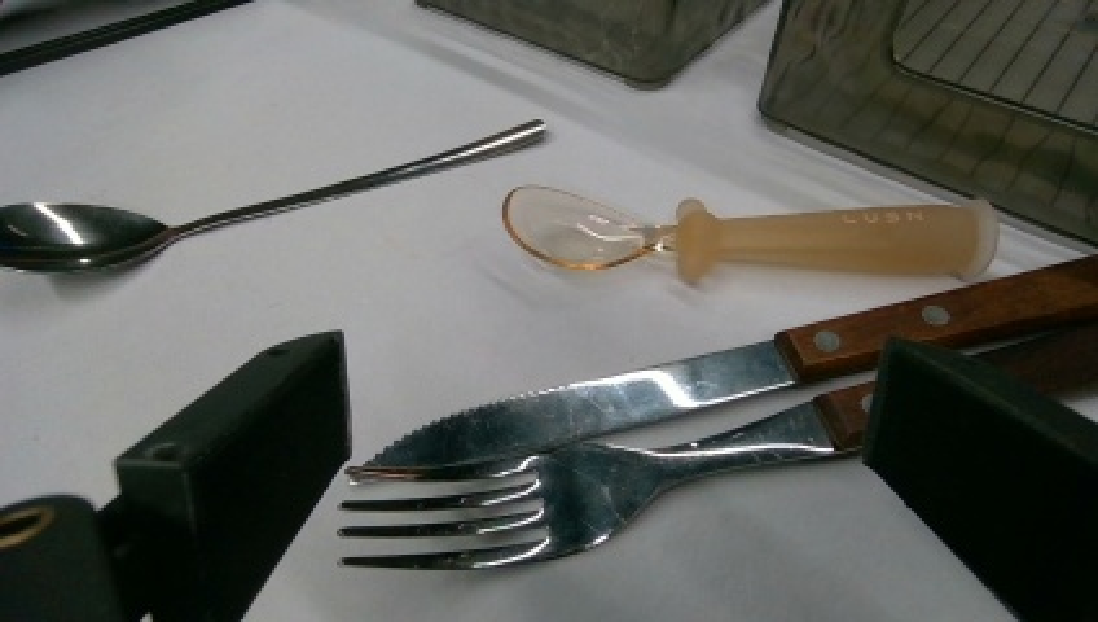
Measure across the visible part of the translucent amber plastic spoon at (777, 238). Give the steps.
True size ≈ 13.2 cm
Edge pixels: (508, 231), (994, 245)
Size in the image = √((994 − 508)² + (245 − 231)²) = 486 px
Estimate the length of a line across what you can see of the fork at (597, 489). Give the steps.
True size ≈ 2.0 cm
Edge pixels: (591, 444), (604, 539)
Size in the image = √((604 − 591)² + (539 − 444)²) = 96 px
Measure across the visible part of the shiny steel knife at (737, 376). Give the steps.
True size ≈ 1.2 cm
Edge pixels: (731, 350), (742, 396)
Size in the image = √((742 − 731)² + (396 − 350)²) = 47 px
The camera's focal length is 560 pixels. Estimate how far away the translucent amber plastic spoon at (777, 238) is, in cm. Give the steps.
Depth = focal length × true size ÷ size in the image = 560 × 13.2 ÷ 486 = 15.2 cm
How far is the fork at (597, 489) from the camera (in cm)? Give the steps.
Depth = focal length × true size ÷ size in the image = 560 × 2.0 ÷ 96 = 11.7 cm
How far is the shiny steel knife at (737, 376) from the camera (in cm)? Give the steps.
Depth = focal length × true size ÷ size in the image = 560 × 1.2 ÷ 47 = 14.3 cm
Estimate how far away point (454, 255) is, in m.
0.173
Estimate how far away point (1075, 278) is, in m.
0.136
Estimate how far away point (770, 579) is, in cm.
11.1
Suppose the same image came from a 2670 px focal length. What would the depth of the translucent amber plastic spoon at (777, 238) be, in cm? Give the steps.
Depth = focal length × true size ÷ size in the image = 2670 × 13.2 ÷ 486 = 72.5 cm
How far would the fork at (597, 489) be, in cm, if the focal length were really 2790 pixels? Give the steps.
Depth = focal length × true size ÷ size in the image = 2790 × 2.0 ÷ 96 = 58.1 cm
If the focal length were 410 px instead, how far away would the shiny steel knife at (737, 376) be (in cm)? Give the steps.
Depth = focal length × true size ÷ size in the image = 410 × 1.2 ÷ 47 = 10.5 cm
